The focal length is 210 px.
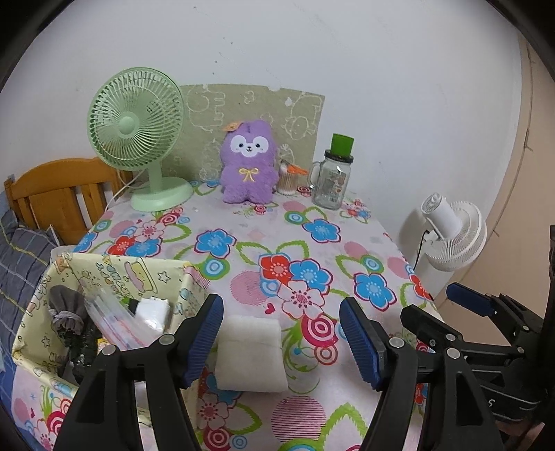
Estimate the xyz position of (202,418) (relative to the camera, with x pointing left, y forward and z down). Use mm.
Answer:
(77, 149, 177)

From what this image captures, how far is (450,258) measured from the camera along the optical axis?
0.540 metres

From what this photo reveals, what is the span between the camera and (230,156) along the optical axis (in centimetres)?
46.2

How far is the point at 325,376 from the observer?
0.206m

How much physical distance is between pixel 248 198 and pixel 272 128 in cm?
21.3

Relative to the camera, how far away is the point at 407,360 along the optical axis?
2.39 inches

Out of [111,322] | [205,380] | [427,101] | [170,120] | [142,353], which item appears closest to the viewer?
[142,353]

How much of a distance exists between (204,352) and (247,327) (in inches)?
5.80

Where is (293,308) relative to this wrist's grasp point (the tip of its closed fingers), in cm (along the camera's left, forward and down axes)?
(-1.9, 15.1, 5.5)

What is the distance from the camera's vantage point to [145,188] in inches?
18.38

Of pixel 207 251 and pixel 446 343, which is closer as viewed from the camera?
pixel 446 343

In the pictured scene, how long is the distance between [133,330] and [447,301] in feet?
4.962

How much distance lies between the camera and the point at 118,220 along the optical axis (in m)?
0.382

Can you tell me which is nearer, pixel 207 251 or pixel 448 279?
pixel 207 251

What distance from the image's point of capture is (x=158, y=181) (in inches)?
17.66

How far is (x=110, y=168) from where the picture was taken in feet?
1.513

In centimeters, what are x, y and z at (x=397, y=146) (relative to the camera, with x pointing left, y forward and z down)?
(-38.7, 57.2, -31.3)

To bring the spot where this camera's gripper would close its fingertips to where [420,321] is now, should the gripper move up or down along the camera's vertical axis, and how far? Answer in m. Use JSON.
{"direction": "down", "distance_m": 0.019}

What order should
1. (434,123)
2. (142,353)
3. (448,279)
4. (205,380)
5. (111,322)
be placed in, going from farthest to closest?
(448,279) → (434,123) → (205,380) → (111,322) → (142,353)

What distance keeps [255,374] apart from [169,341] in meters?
0.147

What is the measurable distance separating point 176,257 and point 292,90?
49.1cm

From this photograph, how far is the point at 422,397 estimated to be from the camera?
0.564 feet

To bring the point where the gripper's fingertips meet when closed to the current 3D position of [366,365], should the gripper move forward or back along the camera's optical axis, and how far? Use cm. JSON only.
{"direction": "back", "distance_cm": 5.8}

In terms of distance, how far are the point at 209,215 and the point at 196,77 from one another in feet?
1.244

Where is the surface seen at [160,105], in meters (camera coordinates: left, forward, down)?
(0.209, 0.275, -0.241)

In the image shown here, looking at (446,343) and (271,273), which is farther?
(271,273)

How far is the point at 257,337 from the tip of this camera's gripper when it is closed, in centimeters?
11.4
